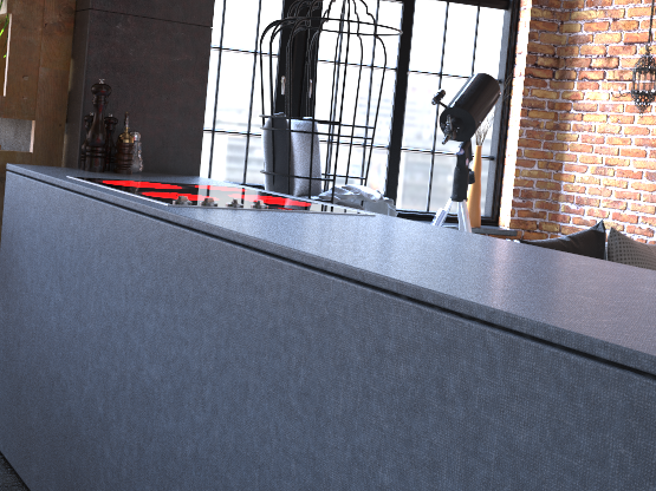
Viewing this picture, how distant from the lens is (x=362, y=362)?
4.69 feet

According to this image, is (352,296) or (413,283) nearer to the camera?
(413,283)

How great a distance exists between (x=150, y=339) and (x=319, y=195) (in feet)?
9.55

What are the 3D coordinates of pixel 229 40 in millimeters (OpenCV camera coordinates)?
(-4028, -8481, 43562)

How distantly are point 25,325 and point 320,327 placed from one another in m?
1.69

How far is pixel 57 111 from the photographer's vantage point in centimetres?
348

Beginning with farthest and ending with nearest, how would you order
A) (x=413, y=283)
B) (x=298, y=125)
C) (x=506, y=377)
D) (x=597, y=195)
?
(x=597, y=195) → (x=298, y=125) → (x=413, y=283) → (x=506, y=377)

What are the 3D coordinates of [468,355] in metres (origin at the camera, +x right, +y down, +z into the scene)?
(0.16, 0.13, 1.22)

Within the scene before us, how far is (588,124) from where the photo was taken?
6.49m

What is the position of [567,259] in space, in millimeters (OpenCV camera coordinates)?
(425, 25, 1829)

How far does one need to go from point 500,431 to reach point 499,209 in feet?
19.4

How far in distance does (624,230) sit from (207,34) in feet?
11.5

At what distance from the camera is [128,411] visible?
7.36ft

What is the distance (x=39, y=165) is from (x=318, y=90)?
4118 cm

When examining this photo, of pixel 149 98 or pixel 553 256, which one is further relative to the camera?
pixel 149 98

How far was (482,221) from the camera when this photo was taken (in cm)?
699

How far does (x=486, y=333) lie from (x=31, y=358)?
201cm

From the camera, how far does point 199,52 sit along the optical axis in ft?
11.5

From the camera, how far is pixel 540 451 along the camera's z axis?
1104mm

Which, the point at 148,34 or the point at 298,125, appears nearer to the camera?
the point at 148,34

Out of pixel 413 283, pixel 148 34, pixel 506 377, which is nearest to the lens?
pixel 506 377

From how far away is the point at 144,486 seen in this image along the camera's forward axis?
214cm

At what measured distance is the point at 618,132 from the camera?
20.5 ft
